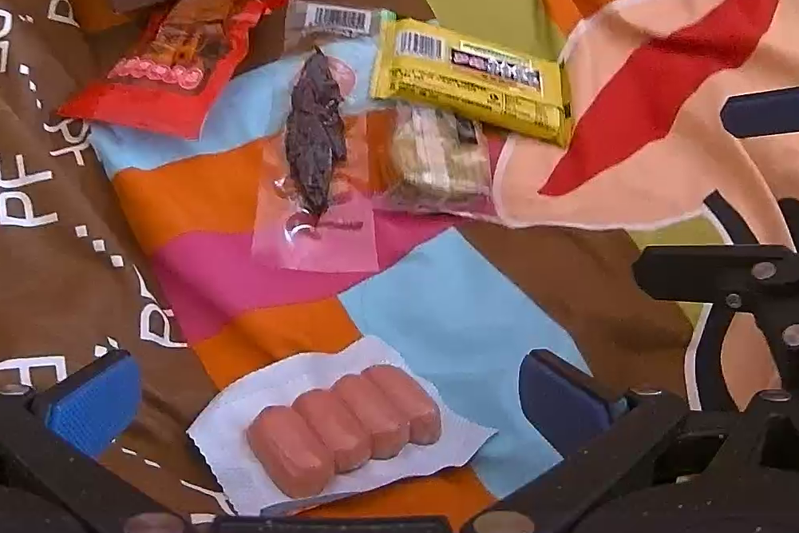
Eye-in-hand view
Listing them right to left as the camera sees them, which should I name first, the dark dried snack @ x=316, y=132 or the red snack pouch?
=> The dark dried snack.
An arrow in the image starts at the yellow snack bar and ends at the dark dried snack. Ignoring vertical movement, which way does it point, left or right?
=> Left.
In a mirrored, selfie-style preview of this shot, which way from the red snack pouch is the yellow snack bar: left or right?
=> Left.
